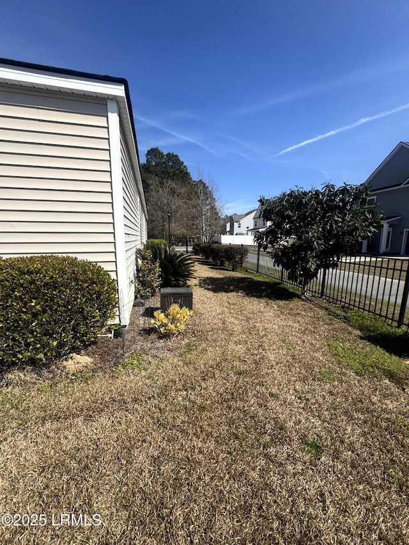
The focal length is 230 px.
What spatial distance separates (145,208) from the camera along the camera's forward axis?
11.9 m

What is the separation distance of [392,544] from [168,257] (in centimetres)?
571

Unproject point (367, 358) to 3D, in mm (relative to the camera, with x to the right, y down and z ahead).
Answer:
(2294, 1217, 3227)

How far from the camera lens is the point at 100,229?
358 cm

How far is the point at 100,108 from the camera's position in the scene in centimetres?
337

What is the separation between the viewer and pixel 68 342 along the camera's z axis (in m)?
2.70

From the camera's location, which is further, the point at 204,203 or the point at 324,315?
the point at 204,203

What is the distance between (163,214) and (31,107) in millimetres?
31794

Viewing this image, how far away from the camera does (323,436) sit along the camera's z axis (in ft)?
6.37

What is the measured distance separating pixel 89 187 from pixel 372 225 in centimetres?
597

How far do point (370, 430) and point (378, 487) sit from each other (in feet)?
1.80

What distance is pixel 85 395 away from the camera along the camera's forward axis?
2.35m

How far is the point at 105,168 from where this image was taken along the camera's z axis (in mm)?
3465

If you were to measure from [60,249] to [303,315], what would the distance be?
15.6ft

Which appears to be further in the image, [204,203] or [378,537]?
[204,203]

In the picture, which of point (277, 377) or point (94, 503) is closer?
point (94, 503)

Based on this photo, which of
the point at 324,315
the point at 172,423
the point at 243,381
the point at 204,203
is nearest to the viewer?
the point at 172,423

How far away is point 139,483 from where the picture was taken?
1521mm

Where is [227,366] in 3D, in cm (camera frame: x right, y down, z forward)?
(29, 121, 296)

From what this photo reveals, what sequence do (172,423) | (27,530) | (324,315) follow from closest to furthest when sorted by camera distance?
(27,530) → (172,423) → (324,315)

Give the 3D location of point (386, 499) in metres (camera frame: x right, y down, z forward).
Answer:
(1.17, 1.46, 1.47)

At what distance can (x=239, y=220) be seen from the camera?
53.0 meters

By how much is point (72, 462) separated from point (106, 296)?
5.79 feet
